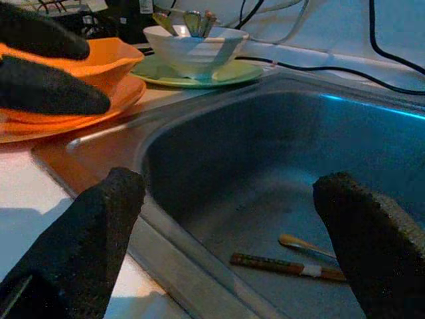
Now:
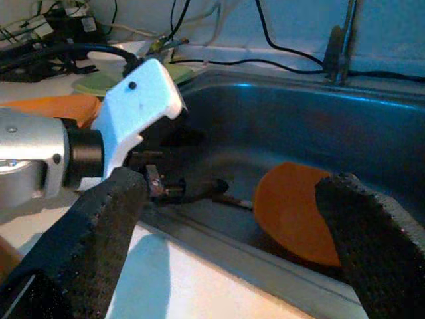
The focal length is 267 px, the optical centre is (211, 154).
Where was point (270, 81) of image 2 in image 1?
[362, 97]
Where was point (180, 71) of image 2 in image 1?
[248, 68]
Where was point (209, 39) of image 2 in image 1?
[283, 37]
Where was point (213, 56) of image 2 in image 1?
[284, 58]
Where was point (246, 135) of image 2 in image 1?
[314, 159]
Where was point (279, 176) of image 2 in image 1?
hidden
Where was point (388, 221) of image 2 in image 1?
on the gripper
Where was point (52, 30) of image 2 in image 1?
[106, 7]
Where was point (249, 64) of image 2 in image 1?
[329, 72]
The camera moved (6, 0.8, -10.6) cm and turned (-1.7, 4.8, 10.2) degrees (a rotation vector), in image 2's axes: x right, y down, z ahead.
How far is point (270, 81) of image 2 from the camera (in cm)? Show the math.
In image 1: (362, 97)
Lens distortion: small
Without the rotation = (362, 97) rotated by (1.7, -4.8, -10.2) degrees = (322, 68)
Parallax in x = 322 − 270 = 52 px
Pixels from centre = 322 − 211 = 111 px
Depth = (focal length × move right − pixels from centre × move ahead) / parallax = (267 × 6 − 111 × (-10.6)) / 52 = (1602 − (-1176.6)) / 52 = 2778.6 / 52 = 53.4 cm
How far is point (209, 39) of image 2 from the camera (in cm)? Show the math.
In image 1: (283, 37)
Lens distortion: small
Without the rotation = (283, 37) rotated by (1.7, -4.8, -10.2) degrees = (238, 20)
Parallax in x = 238 − 209 = 29 px
Pixels from centre = 238 − 211 = 27 px
Depth = (focal length × move right − pixels from centre × move ahead) / parallax = (267 × 6 − 27 × (-10.6)) / 29 = (1602 − (-286.2)) / 29 = 1888.2 / 29 = 65.1 cm
